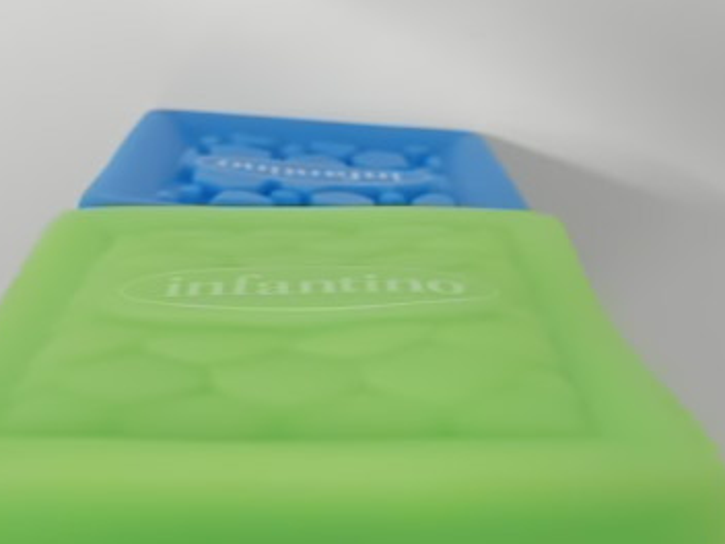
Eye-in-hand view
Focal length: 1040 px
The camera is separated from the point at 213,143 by 15 centimetres.
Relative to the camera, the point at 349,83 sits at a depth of 16 centimetres.
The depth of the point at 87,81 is 16 centimetres.
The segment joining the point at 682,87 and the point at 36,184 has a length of 10 centimetres.
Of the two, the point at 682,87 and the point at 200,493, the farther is the point at 682,87.
